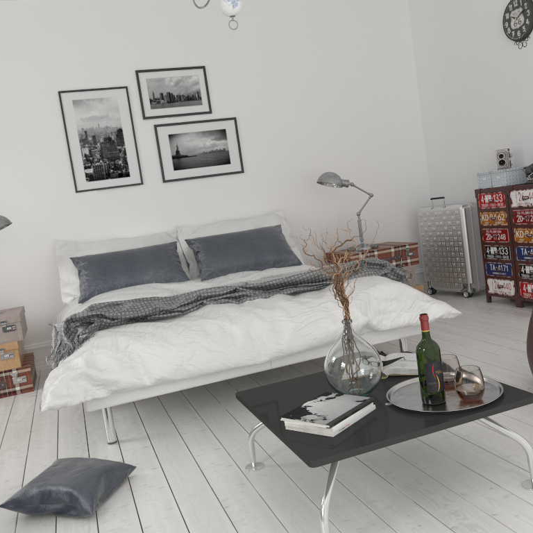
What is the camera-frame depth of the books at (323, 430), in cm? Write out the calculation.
Edges: (284, 426), (375, 408)
Real span across the view ≈ 31.2 cm
Span in the image = sqrt((375 - 284)^2 + (426 - 408)^2) = 93 px
Focal length ≈ 620 px
Depth = focal length * real span / span in the image = 620 * 31.2 / 93 = 208.0 cm
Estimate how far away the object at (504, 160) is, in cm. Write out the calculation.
Edges: (504, 148), (504, 169)
Real span across the view ≈ 16.2 cm
Span in the image = 169 - 148 = 21 px
Depth = focal length * real span / span in the image = 620 * 16.2 / 21 = 478.3 cm
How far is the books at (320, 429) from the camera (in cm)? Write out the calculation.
Edges: (284, 426), (375, 408)
Real span across the view ≈ 31.0 cm
Span in the image = sqrt((375 - 284)^2 + (426 - 408)^2) = 93 px
Depth = focal length * real span / span in the image = 620 * 31.0 / 93 = 206.7 cm
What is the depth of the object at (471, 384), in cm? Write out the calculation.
Edges: (469, 365), (469, 402)
Real span across the view ≈ 12.5 cm
Span in the image = 402 - 365 = 37 px
Depth = focal length * real span / span in the image = 620 * 12.5 / 37 = 209.5 cm
